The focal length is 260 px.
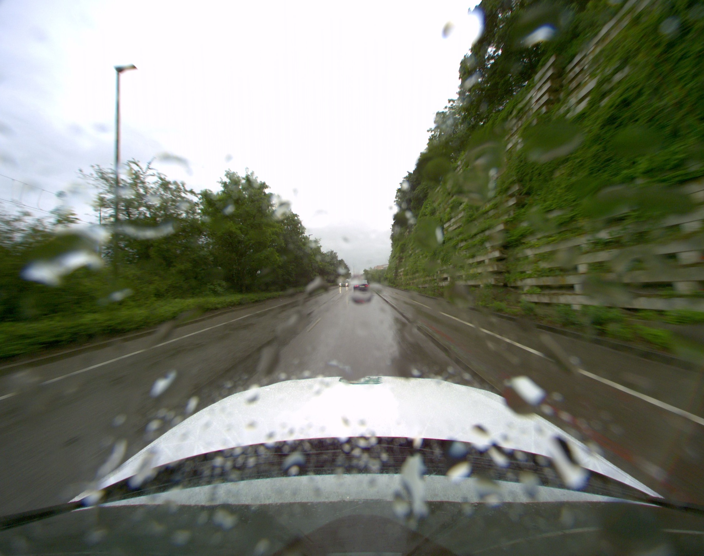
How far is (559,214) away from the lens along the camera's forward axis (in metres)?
8.75

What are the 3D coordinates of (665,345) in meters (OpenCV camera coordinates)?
(4.87, 1.07, 4.16)

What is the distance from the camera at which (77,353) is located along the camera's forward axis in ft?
17.7

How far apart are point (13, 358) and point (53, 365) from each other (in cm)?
66

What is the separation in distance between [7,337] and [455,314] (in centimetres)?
1102

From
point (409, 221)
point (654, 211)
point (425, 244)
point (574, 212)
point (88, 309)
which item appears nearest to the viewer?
point (654, 211)

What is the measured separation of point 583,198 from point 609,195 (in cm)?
84

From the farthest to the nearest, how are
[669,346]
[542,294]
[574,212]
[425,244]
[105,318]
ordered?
[425,244] → [542,294] → [574,212] → [105,318] → [669,346]

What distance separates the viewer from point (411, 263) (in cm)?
2838

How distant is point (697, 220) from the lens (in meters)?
5.14

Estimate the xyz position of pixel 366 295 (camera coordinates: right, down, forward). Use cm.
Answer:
(86, 163, 2303)

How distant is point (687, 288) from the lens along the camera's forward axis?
5.16 meters

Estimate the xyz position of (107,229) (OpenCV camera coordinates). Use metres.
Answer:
(-10.13, -1.87, 10.68)

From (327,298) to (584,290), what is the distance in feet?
50.1

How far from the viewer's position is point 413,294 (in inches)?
802

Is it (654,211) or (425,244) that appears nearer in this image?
(654,211)

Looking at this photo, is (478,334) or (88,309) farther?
(88,309)

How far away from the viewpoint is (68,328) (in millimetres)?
5694

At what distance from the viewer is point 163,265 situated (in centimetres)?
1176

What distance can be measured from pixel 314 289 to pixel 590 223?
102 ft

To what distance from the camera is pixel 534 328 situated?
6.55 m

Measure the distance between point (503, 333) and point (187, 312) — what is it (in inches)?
403
